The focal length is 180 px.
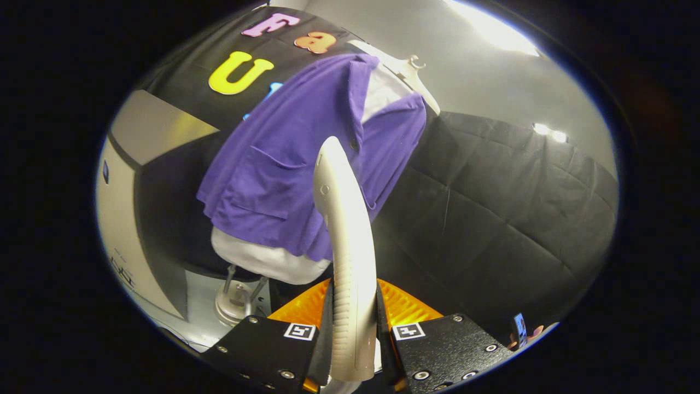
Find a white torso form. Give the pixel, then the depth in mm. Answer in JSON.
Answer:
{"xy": [268, 262], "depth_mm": 293}

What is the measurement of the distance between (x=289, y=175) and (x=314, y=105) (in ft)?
0.455

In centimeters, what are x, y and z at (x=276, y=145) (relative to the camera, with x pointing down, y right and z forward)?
(-10.2, -11.8, 24.1)

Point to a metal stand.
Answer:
[235,301]

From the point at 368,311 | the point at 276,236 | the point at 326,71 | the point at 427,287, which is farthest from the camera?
the point at 427,287

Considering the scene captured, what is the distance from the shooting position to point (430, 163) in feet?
2.463

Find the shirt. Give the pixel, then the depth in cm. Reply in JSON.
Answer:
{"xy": [295, 164], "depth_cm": 26.3}

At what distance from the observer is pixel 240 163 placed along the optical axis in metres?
0.231

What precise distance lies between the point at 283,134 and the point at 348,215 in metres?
0.201

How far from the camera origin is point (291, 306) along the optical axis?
0.087 m

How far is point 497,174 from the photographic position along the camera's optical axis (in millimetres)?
500

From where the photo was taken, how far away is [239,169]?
0.766 feet

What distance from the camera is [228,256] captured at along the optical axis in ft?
0.858

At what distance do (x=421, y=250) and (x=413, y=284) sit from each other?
157mm

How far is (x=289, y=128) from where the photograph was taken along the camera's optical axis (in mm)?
239

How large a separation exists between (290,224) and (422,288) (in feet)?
1.826

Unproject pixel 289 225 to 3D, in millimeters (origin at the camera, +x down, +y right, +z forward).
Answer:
(43, -114, 297)

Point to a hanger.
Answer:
(407, 68)

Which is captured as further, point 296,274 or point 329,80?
point 296,274

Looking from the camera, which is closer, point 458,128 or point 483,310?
point 483,310

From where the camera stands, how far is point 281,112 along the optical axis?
0.221m
